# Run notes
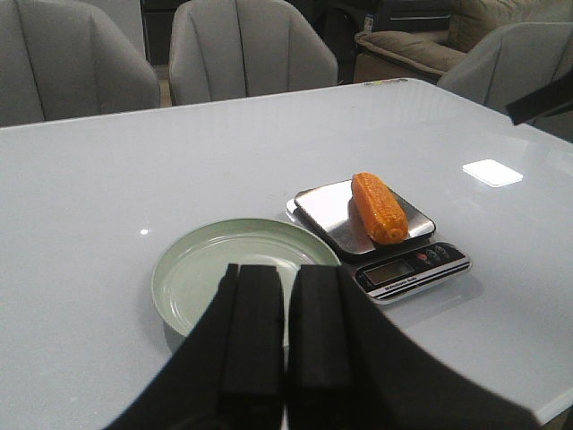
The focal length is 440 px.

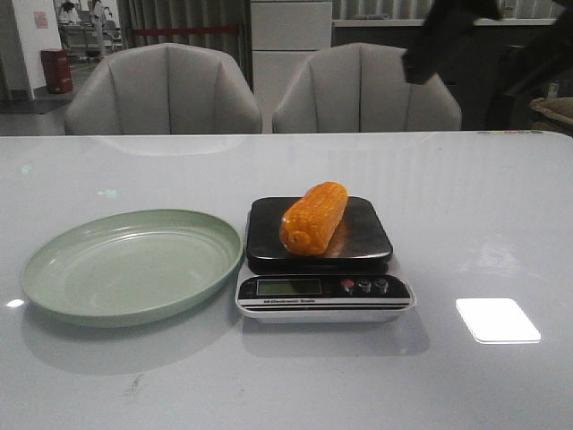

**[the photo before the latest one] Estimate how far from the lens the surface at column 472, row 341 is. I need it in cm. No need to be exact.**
about 43 centimeters

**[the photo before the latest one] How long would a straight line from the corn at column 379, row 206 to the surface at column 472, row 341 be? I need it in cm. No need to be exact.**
about 16 centimeters

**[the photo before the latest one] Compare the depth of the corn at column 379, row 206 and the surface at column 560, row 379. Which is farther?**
the corn at column 379, row 206

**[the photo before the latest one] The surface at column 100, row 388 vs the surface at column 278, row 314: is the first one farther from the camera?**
yes

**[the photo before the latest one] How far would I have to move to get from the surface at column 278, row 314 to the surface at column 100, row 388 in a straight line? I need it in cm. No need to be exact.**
about 35 centimeters

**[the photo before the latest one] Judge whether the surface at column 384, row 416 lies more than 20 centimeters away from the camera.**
no

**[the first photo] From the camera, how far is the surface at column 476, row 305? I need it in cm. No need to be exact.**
about 48 centimeters

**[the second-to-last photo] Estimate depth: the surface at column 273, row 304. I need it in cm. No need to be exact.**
about 10 centimeters

